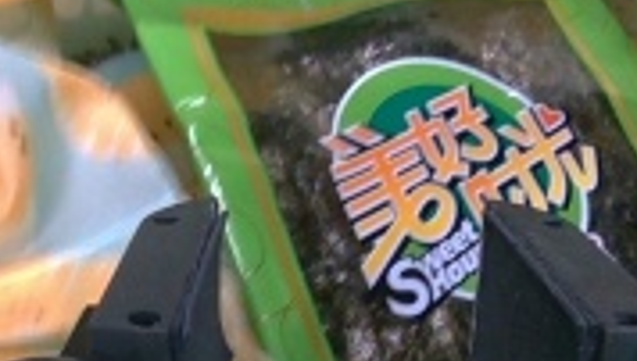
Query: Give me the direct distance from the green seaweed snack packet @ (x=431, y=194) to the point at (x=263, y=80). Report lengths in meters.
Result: 0.038
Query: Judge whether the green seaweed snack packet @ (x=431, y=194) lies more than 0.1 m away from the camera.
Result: Yes.
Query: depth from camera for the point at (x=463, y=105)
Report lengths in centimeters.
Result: 15.4
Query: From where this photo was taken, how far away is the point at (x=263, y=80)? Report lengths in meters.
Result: 0.148
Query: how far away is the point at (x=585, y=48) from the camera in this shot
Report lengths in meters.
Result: 0.165
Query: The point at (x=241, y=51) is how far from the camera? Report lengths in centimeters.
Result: 15.0
